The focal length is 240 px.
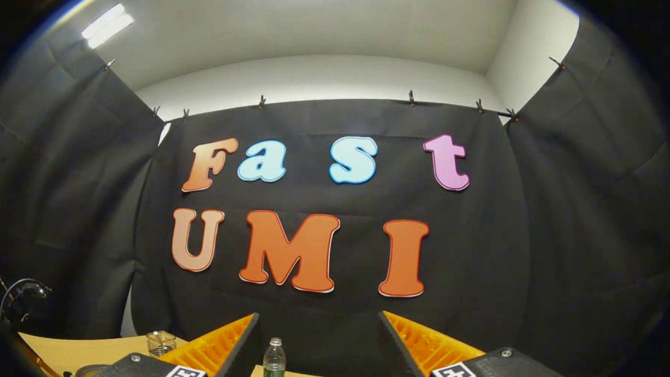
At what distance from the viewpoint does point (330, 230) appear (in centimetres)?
81.7

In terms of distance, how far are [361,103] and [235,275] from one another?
1071 mm

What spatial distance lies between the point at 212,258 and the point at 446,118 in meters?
1.282

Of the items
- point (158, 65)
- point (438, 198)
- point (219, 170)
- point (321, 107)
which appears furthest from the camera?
point (158, 65)

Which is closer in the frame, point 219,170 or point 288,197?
point 288,197

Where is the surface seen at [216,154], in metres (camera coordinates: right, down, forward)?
(-0.582, -0.204, 1.072)

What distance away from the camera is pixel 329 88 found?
2.513m

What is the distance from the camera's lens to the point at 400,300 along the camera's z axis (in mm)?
688

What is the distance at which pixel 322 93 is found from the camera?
247.9cm

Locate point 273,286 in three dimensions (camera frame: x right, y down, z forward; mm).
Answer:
(-214, 387, 753)

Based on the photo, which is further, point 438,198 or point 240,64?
point 240,64

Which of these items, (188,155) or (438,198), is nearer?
(438,198)

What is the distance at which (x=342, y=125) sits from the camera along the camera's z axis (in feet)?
3.532

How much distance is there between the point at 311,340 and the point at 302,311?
0.407 ft

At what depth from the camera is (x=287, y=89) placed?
99.48 inches

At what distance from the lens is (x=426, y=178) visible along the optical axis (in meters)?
0.879

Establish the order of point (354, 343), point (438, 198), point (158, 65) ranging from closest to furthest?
point (354, 343)
point (438, 198)
point (158, 65)

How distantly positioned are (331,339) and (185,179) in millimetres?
1041

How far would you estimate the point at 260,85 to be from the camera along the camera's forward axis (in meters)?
2.575

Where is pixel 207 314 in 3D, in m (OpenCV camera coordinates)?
(-0.506, 0.558, 0.723)

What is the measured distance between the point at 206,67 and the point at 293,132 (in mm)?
2948

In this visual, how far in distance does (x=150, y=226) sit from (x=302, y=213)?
80.3 centimetres

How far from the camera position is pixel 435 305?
2.171 feet
